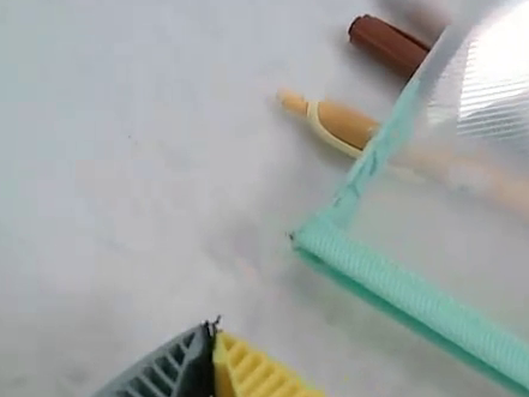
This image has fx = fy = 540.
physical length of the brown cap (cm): 2.9
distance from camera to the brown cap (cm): 19.0
